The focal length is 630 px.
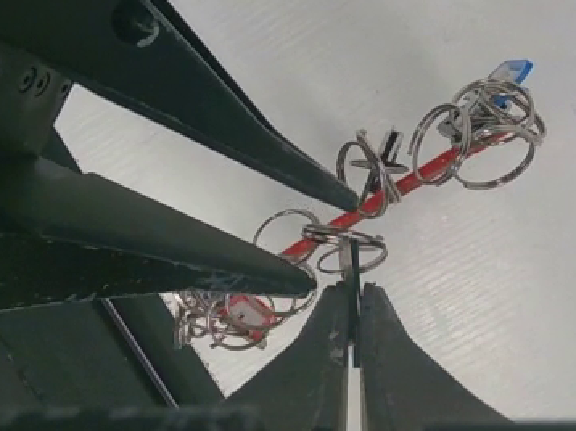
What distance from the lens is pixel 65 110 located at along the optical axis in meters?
0.39

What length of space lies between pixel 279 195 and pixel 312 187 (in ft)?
0.73

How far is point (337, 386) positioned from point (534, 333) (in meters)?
0.31

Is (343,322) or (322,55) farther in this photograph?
(322,55)

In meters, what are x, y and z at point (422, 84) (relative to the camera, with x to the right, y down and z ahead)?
(0.078, -0.076, 0.360)

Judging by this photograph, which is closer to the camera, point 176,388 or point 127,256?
point 127,256

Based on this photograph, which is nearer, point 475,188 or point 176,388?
point 475,188

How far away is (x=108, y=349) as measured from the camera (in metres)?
0.40

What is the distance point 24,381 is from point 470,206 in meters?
0.29

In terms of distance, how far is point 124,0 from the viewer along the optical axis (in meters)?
0.11

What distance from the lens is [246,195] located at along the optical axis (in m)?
0.38

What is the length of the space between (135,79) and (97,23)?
0.01 m

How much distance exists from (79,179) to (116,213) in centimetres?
1.1

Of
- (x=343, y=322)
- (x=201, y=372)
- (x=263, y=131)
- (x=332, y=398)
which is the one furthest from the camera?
(x=201, y=372)

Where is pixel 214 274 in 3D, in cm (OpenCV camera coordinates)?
(-1.7, 1.4, 14.8)

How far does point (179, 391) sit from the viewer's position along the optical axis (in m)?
0.40

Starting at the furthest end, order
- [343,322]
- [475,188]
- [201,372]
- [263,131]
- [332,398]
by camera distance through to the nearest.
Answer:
1. [201,372]
2. [475,188]
3. [263,131]
4. [343,322]
5. [332,398]

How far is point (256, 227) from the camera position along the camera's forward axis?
14.93 inches

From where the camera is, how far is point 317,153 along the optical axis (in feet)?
1.22

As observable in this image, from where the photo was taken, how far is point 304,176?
0.15 meters

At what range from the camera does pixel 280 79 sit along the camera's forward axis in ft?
1.22

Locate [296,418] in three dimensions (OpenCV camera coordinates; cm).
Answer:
(0.1, 2.4, 7.4)
